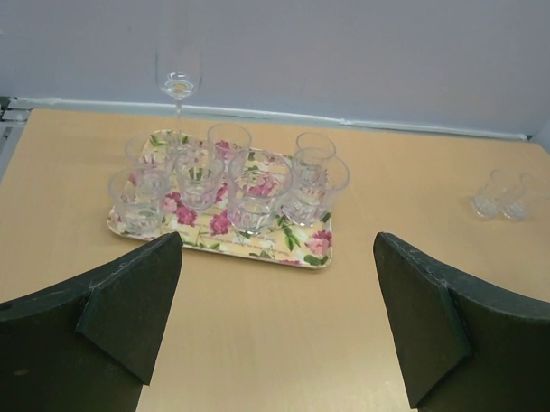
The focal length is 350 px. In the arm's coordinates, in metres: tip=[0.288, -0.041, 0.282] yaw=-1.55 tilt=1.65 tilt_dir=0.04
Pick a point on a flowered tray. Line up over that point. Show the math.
Flowered tray: pixel (287, 244)
Where the gripper would land: (222, 408)
Error right in the picture ≈ 0.063 m
Error up in the picture ≈ 0.206 m
Picture right, in the arm's axes = (cos(yaw), sin(yaw)) = (cos(-1.55), sin(-1.55)) = (0.021, -1.000)
Picture up, in the arm's axes = (-sin(yaw), cos(yaw)) = (1.000, 0.021)
Move = error right · picture right + error up · picture up = 0.063 · (0.021, -1.000) + 0.206 · (1.000, 0.021) = (0.207, -0.059) m
Goal = tip + move = (0.288, -0.041) + (0.207, -0.059) = (0.495, -0.100) m
Distance to move = √(0.207² + (-0.059)²) = 0.215 m
Lined up before the move (within 0.02 m)? 0.215 ≥ 0.02, so no
